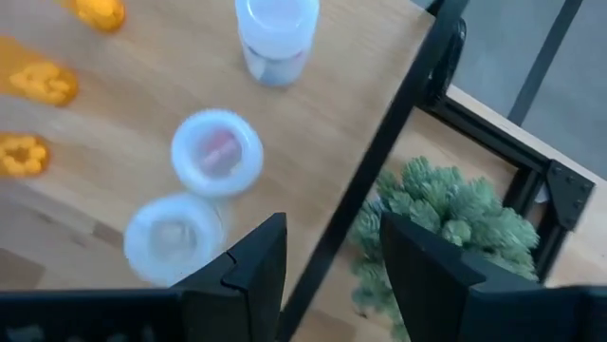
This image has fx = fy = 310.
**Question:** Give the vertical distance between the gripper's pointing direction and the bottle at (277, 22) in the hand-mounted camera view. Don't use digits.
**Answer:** seven centimetres up

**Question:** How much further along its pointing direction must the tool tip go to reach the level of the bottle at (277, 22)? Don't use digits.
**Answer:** three centimetres

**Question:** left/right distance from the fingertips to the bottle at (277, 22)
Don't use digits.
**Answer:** two centimetres to the left

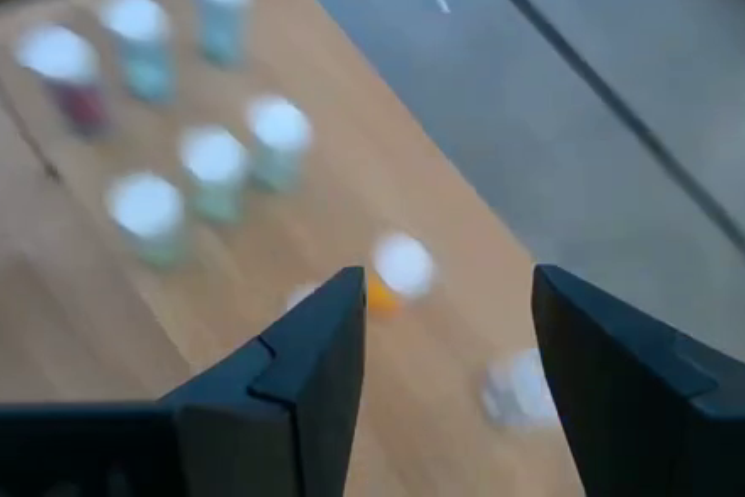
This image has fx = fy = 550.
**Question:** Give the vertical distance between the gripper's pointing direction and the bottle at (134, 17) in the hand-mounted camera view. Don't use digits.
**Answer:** four centimetres up

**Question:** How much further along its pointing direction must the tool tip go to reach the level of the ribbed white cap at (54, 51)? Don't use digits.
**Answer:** sixteen centimetres

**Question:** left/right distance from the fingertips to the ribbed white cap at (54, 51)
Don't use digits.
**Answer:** seventeen centimetres to the left

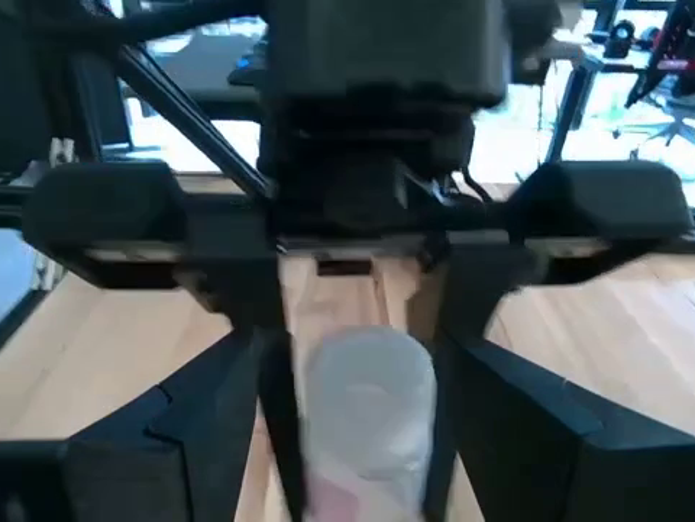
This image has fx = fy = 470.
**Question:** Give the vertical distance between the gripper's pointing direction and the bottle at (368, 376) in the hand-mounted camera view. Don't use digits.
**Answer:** two centimetres down

